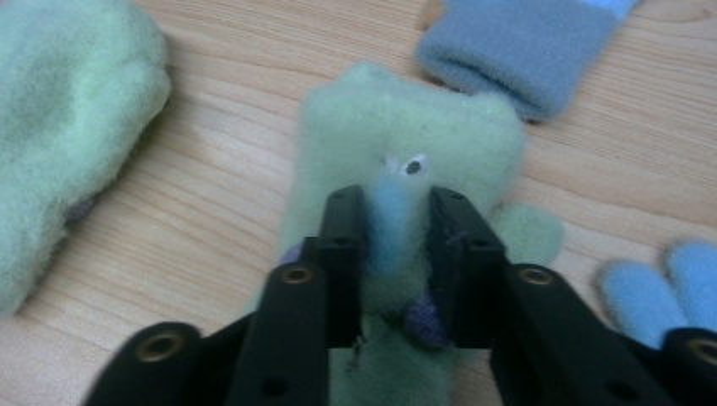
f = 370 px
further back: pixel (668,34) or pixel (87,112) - Pixel (668,34)
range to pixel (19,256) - 10.2 centimeters
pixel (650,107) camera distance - 14.1 centimeters
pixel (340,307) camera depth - 6.9 centimeters
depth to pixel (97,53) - 12.0 centimeters
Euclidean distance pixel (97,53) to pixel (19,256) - 6.7 centimeters
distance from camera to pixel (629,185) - 12.7 centimeters
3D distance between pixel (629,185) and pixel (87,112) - 18.3 centimeters
